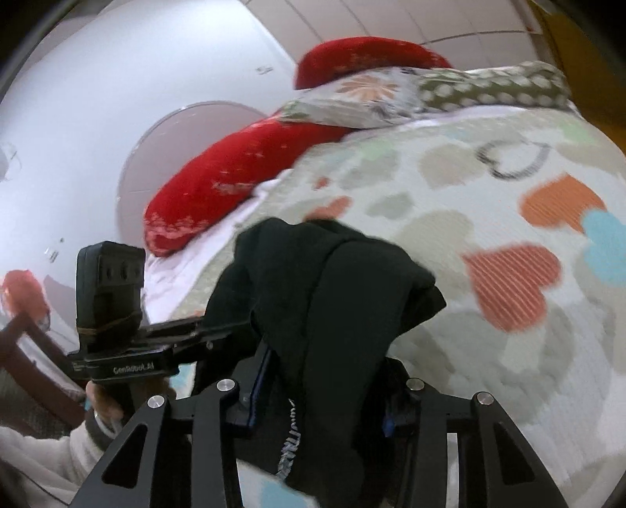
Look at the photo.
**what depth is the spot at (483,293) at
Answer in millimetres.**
162 millimetres

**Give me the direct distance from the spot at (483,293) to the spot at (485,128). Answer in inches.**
14.1 inches

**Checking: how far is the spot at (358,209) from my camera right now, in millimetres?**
350 millimetres

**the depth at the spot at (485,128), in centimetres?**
29.3 centimetres

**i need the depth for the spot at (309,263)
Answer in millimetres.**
113 millimetres

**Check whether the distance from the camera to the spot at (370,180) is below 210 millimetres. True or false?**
false

